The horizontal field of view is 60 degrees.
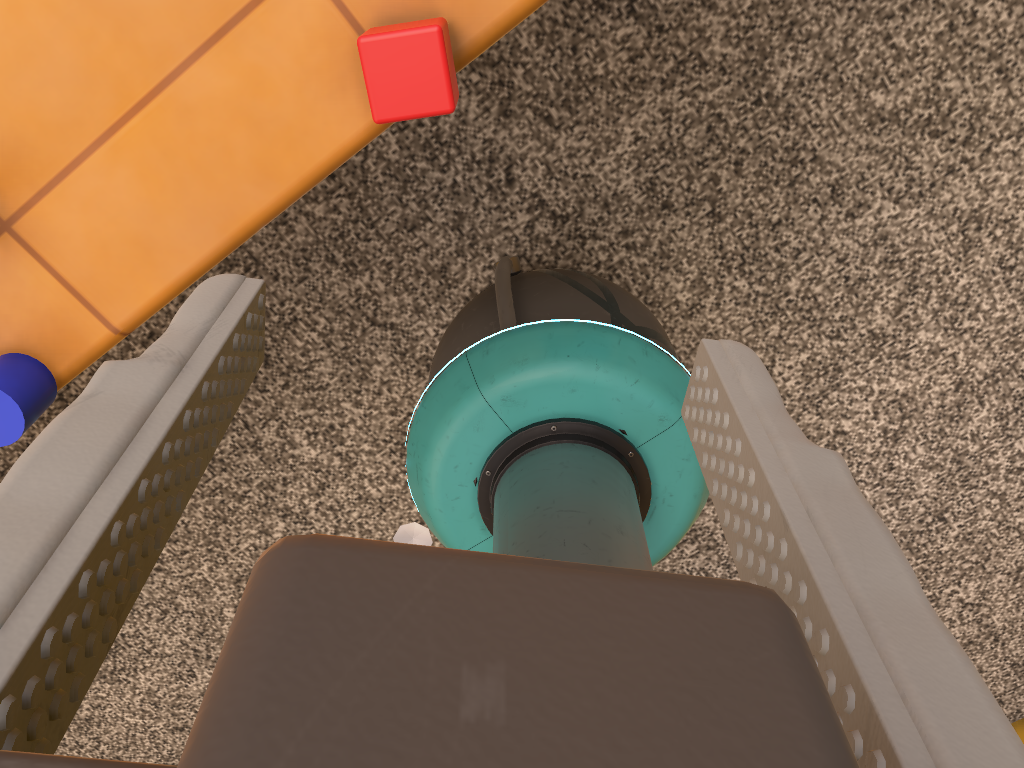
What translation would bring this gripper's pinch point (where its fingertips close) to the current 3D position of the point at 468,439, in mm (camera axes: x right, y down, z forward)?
(-41, 67, 789)

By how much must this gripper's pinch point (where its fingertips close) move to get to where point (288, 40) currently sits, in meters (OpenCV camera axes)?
(-0.105, -0.164, 0.271)

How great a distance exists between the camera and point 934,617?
103 millimetres

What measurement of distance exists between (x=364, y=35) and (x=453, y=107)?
0.166ft

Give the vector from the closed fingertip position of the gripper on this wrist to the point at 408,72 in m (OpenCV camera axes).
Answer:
(-0.042, -0.137, 0.240)

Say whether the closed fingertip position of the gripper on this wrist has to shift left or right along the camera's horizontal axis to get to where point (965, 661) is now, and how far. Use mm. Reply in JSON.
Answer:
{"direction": "right", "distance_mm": 55}

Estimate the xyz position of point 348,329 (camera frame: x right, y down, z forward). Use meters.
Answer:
(-0.246, -0.082, 1.330)

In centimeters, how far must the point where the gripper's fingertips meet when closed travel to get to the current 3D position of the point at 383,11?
32.3

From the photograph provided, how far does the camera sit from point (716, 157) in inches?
47.77

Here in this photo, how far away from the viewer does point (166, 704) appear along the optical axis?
169.0cm

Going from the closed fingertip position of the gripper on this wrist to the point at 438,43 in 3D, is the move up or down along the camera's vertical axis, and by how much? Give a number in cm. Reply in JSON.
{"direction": "up", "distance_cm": 14.8}

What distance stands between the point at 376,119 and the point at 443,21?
0.057 metres

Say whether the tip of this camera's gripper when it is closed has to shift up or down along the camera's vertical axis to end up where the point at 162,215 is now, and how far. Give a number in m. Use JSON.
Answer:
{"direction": "up", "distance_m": 0.085}

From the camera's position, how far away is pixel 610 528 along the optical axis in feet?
2.667

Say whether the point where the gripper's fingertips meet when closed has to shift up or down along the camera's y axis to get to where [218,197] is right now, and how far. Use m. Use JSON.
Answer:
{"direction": "up", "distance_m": 0.093}

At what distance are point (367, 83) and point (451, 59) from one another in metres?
0.046

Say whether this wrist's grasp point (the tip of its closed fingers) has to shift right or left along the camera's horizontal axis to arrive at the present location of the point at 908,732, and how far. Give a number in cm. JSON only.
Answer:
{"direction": "right", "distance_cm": 4.5}

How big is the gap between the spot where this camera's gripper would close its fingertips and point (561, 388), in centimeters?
76.3

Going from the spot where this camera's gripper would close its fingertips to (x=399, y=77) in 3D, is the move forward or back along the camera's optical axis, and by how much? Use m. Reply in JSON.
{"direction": "forward", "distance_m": 0.241}

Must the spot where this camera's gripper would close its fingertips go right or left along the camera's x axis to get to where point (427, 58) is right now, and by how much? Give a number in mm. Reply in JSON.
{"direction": "left", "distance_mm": 33}
